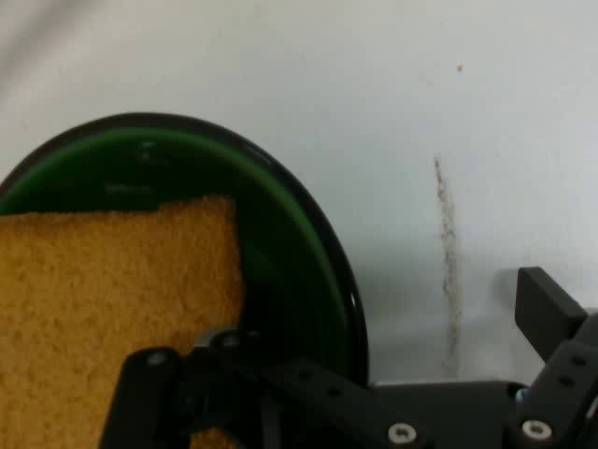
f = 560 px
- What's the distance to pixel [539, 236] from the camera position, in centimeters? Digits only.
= 18.9
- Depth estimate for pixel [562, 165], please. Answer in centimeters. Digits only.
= 18.8
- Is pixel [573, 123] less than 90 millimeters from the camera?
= No.
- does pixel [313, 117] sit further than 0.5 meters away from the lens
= No.
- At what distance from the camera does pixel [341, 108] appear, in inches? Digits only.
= 8.3
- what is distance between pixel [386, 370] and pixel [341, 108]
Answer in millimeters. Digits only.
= 97
